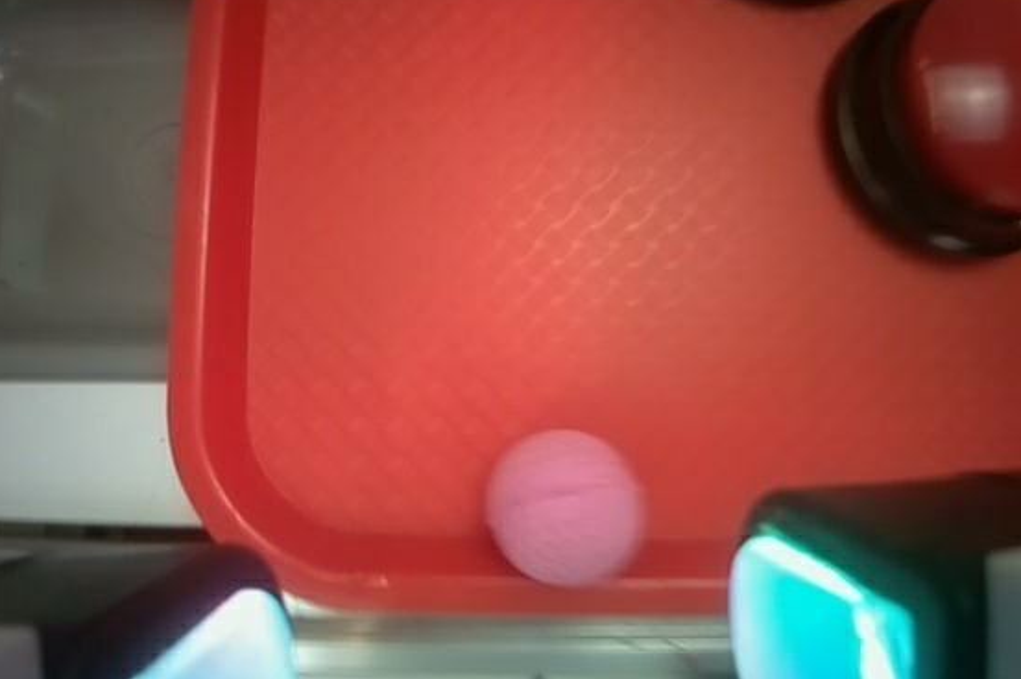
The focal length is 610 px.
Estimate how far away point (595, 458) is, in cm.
16.1
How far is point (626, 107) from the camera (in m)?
0.197
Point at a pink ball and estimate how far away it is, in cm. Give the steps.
Pixel: (565, 504)
Endpoints: (486, 509), (645, 509)
Apparent span = 645 - 486 = 159 px
Real span ≈ 4.3 cm
Depth = focal length × real span / apparent span = 610 × 4.3 / 159 = 16.5 cm
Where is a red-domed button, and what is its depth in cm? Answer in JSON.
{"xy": [994, 107], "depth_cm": 16.8}
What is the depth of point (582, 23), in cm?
19.8
